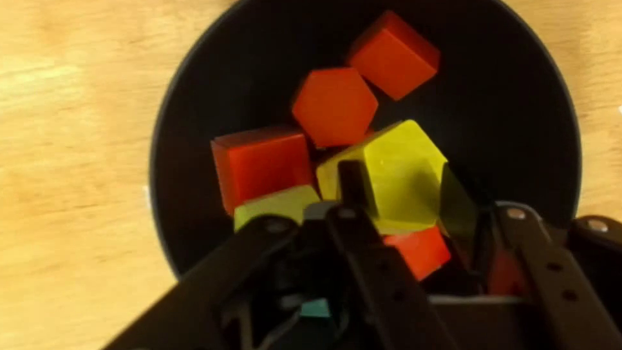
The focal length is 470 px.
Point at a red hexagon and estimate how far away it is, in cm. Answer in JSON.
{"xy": [335, 107], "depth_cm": 21.1}
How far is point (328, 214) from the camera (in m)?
0.13
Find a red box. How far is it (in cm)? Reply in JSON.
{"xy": [271, 167], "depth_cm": 19.7}
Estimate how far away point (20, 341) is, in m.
0.26
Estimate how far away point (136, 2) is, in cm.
22.9
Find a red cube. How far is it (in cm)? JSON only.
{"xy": [395, 62], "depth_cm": 20.9}
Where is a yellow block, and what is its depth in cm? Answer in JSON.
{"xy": [408, 167], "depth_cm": 17.1}
